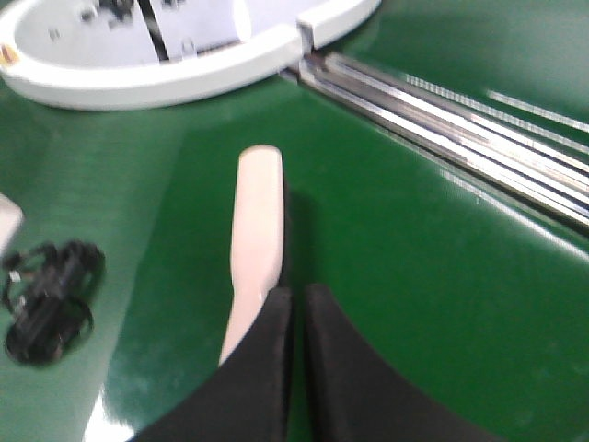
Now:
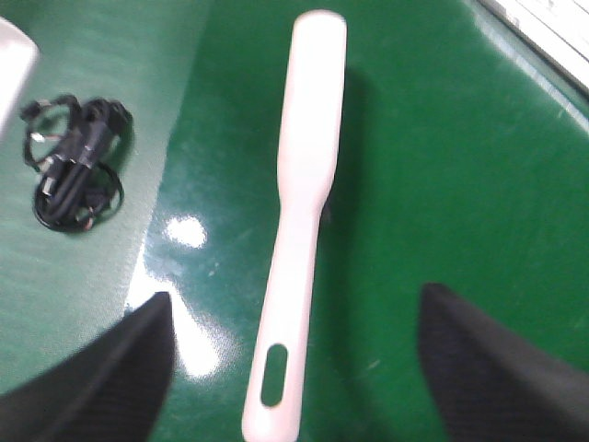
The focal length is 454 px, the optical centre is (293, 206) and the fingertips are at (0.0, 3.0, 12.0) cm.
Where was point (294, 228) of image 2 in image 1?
[244, 305]
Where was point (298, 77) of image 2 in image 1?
[244, 193]
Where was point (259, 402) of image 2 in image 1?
out of view
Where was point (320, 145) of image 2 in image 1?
[265, 239]
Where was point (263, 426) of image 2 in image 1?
out of view
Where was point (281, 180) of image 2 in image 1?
[233, 273]
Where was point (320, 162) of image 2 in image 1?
[267, 253]
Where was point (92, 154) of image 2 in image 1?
[64, 287]
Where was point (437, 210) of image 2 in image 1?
[387, 291]
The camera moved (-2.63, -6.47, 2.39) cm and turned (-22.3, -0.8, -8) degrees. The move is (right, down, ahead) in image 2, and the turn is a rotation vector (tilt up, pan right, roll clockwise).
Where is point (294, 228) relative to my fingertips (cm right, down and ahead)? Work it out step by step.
Same point in image 1: (244, 305)
Lens distortion: small
With the camera's turn undone = (244, 305) rotated by (22.3, 0.8, 8) degrees = (250, 119)
Disparity in y = 119 - 228 = -109 px
Pixels from centre = 119 - 206 = -87 px
Depth = (focal length · move down - pixels from centre · move ahead) / disparity = (454 · (-6.47) - (-87) · 2.39) / (-109) = (-2937.38 - (-207.93)) / (-109) = -2729.45 / (-109) = 25.0 cm
Right of the camera = (x - centre x) · depth / focal length = (294 - 293) · 25.0 / 454 = 0.1 cm
Down from the camera = (y - centre y) · depth / focal length = (228 - 206) · 25.0 / 454 = 1.2 cm
Offset = (right, down, depth) - fingertips = (0.1, 1.2, 25.0) - (0.0, 3.0, 12.0) = (0.1, -1.8, 13.0) cm
Is that point where the fingertips would close? no
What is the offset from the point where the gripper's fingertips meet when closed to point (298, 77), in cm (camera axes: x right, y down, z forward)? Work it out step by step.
Same point in image 1: (244, 193)
Lens distortion: small
With the camera's turn undone = (244, 193) rotated by (22.3, 0.8, 8) degrees = (262, -2)
Disparity in y = -2 - 77 = -79 px
Pixels from centre = -2 - 206 = -208 px
Depth = (focal length · move down - pixels from centre · move ahead) / disparity = (454 · (-6.47) - (-208) · 2.39) / (-79) = (-2937.38 - (-497.12)) / (-79) = -2440.26 / (-79) = 30.9 cm
Right of the camera = (x - centre x) · depth / focal length = (298 - 293) · 30.9 / 454 = 0.3 cm
Down from the camera = (y - centre y) · depth / focal length = (77 - 206) · 30.9 / 454 = -8.8 cm
Offset = (right, down, depth) - fingertips = (0.3, -8.8, 30.9) - (0.0, 3.0, 12.0) = (0.3, -11.8, 18.9) cm
Is that point where the fingertips would close? no
